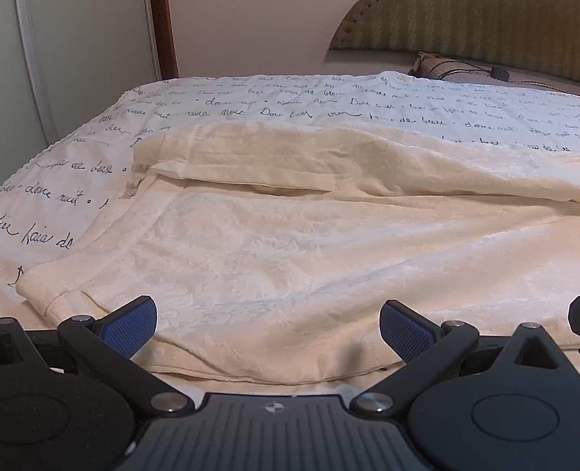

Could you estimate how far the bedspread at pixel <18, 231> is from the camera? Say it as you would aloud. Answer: twenty-seven centimetres
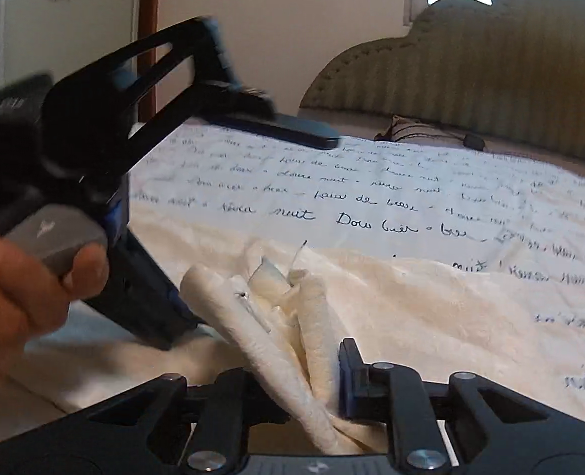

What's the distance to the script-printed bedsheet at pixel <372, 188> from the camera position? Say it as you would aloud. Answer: forty-five centimetres
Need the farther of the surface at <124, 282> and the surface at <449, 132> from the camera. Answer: the surface at <449, 132>
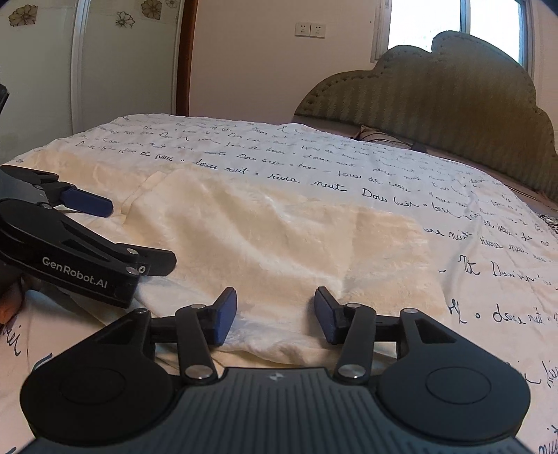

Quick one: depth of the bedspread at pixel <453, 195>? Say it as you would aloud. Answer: thirty-eight centimetres
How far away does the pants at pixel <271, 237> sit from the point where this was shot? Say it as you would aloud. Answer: twenty centimetres
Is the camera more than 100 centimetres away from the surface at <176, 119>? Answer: no
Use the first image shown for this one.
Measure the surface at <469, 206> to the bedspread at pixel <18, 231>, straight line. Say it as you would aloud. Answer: forty-three centimetres
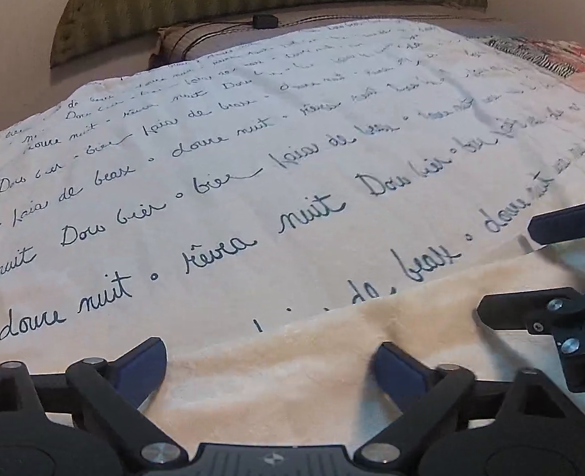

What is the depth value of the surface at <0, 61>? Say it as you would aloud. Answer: eighty-six centimetres
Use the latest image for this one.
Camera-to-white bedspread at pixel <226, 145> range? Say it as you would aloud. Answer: thirty centimetres
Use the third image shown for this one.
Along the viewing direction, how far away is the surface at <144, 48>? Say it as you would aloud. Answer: one hundred centimetres
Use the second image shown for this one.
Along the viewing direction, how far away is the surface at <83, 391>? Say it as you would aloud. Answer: sixteen centimetres
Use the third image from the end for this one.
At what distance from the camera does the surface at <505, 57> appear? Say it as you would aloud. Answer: one hundred fifteen centimetres
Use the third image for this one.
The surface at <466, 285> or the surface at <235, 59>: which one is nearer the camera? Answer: the surface at <466, 285>
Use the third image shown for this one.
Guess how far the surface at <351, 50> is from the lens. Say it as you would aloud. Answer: one hundred fourteen centimetres
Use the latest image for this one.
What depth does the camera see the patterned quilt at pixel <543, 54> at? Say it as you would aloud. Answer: seventy-four centimetres
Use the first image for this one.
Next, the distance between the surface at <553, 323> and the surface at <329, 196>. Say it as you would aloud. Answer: twenty-one centimetres
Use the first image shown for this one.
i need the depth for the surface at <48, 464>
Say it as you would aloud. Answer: four centimetres
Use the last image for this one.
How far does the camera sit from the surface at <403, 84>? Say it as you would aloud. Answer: thirty-nine centimetres
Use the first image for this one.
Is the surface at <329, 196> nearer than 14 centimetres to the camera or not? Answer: no
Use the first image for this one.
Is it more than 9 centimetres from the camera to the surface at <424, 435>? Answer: no
